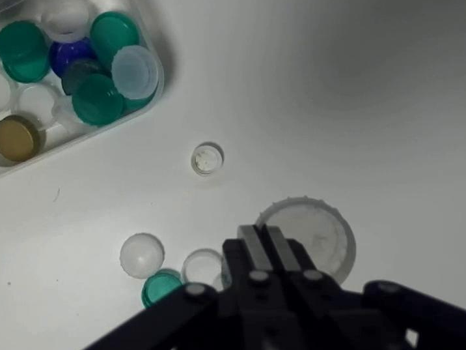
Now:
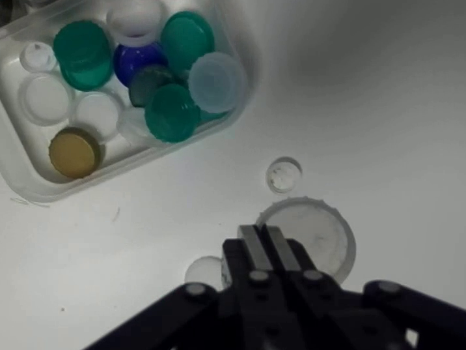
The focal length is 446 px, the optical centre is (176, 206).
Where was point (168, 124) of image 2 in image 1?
[96, 110]
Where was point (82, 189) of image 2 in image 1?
[21, 168]
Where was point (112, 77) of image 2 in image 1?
[50, 71]
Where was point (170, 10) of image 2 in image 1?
[99, 10]
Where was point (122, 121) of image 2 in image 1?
[57, 109]
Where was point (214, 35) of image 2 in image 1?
[138, 32]
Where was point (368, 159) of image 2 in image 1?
[281, 142]
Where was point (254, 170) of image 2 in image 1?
[179, 153]
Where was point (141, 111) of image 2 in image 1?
[69, 98]
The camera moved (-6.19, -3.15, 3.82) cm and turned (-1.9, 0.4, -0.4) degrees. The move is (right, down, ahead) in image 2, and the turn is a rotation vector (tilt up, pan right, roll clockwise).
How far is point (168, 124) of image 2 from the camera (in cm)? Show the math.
In image 1: (96, 110)
Lens distortion: small
Corrected for the turn = (96, 110) rotated by (1.9, -0.4, 0.4) degrees = (93, 94)
Disparity in x = 93 - 168 = -75 px
Pixels from centre = 93 - 176 = -83 px
Depth = (focal length * move right - pixels from centre * move ahead) / disparity = (446 * (-6.19) - (-83) * 3.82) / (-75) = (-2760.74 - (-317.06)) / (-75) = -2443.68 / (-75) = 32.6 cm
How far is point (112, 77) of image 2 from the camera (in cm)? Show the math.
In image 1: (50, 71)
Lens distortion: small
Corrected for the turn = (50, 71) rotated by (1.9, -0.4, 0.4) degrees = (46, 53)
Disparity in x = 46 - 112 = -66 px
Pixels from centre = 46 - 176 = -130 px
Depth = (focal length * move right - pixels from centre * move ahead) / disparity = (446 * (-6.19) - (-130) * 3.82) / (-66) = (-2760.74 - (-496.6)) / (-66) = -2264.14 / (-66) = 34.3 cm
